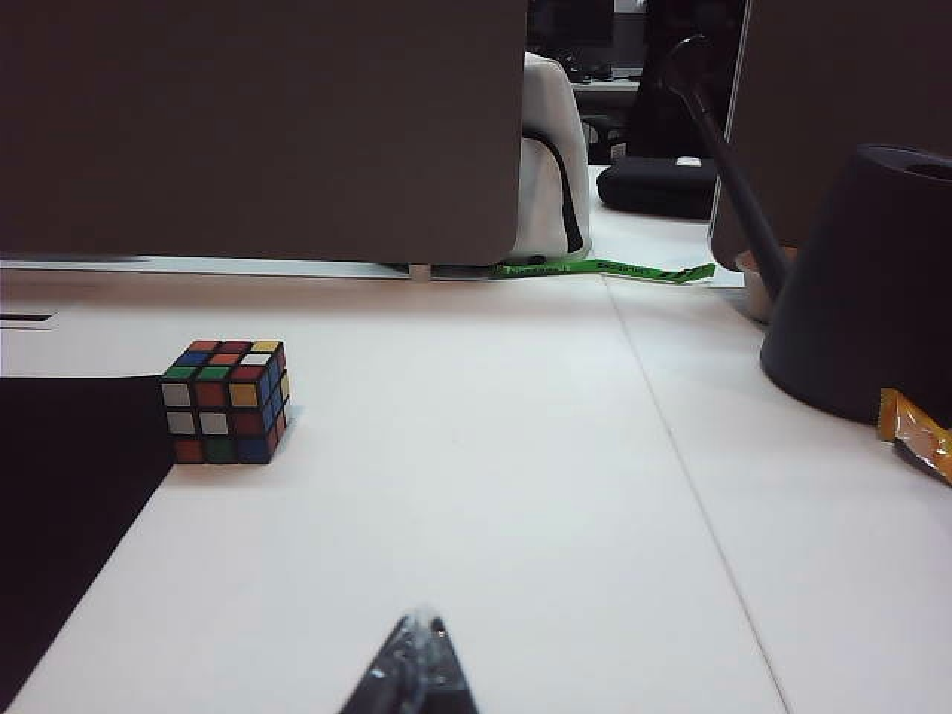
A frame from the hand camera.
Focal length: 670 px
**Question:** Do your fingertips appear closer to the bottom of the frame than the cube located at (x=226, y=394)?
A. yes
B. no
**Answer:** A. yes

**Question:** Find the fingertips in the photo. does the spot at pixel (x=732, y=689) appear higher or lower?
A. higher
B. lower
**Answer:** B. lower

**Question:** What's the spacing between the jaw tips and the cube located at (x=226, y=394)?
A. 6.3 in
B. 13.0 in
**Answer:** B. 13.0 in

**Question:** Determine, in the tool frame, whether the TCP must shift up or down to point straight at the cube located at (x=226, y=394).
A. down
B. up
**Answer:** A. down

